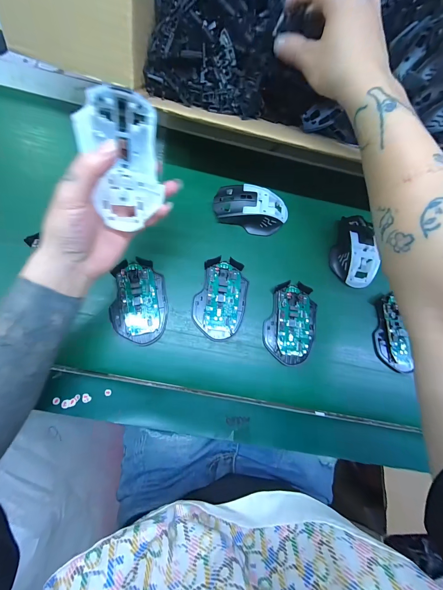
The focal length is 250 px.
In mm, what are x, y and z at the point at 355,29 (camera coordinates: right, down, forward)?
(122, -242, 231)

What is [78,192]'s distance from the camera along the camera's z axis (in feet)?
0.654

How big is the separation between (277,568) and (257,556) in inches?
1.00

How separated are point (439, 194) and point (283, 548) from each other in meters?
0.337

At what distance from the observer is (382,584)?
0.521 feet

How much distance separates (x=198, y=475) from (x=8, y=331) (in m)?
0.350

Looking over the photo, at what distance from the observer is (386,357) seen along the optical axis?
0.375 m

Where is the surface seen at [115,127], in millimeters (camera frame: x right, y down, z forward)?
(-99, -156, 235)

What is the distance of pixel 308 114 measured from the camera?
0.338 meters

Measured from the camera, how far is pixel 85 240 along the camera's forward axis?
22.8 centimetres

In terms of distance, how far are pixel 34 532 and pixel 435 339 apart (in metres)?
0.531

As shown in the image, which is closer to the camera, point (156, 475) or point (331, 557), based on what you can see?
point (331, 557)

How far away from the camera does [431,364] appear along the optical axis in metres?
0.212

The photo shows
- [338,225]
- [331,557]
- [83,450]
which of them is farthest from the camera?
[83,450]

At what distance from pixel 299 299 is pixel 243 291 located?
0.084 metres

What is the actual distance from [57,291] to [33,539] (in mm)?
355

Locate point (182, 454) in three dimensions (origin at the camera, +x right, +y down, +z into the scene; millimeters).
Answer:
(-67, 271, 428)

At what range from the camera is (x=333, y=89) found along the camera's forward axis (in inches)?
10.12

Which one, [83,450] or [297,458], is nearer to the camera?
[297,458]

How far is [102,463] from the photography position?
0.558 m

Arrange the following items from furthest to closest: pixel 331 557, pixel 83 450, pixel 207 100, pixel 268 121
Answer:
pixel 83 450, pixel 268 121, pixel 207 100, pixel 331 557

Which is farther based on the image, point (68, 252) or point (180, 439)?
point (180, 439)

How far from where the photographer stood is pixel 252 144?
17.39 inches
